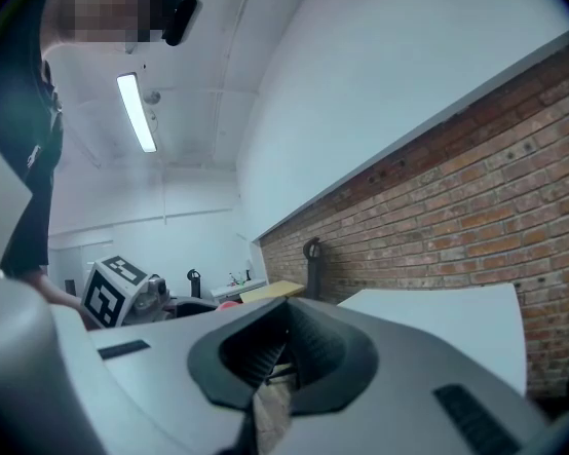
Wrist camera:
**Question:** Checking: how far is the spot at pixel (289, 90) from my camera right now?
**Answer:** I'd estimate 3.5 ft.

**Question:** Tell me the depth offset from the spot at pixel (279, 120) to the spot at pixel (233, 167).
**Answer:** Around 5.6 ft deeper.

**Question:** Which object has the greater depth, the spot at pixel (395, 297) or the spot at pixel (186, 258)?
**Answer:** The spot at pixel (186, 258) is the farther one.

**Question:** The spot at pixel (310, 184) or the spot at pixel (183, 218), which one's closer?
**Answer:** Looks like the spot at pixel (310, 184).

**Question:** Could you work out the distance between the spot at pixel (233, 167) and the spot at pixel (310, 184)?
**Answer:** Looks like 8.0 ft.

